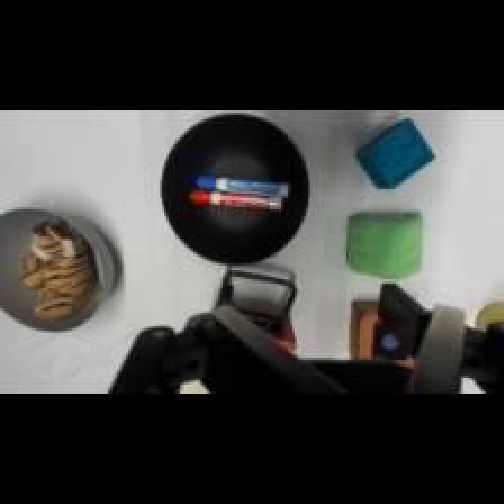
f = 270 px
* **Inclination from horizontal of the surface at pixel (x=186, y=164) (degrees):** 62°
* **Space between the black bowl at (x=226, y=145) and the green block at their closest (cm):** 7.0 centimeters
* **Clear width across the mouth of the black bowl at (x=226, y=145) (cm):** 16.8 centimeters
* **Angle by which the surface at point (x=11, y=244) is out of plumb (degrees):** 29°
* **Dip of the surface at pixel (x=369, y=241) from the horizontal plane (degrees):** 38°
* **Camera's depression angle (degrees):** 77°
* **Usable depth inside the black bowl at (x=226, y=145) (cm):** 5.6 centimeters
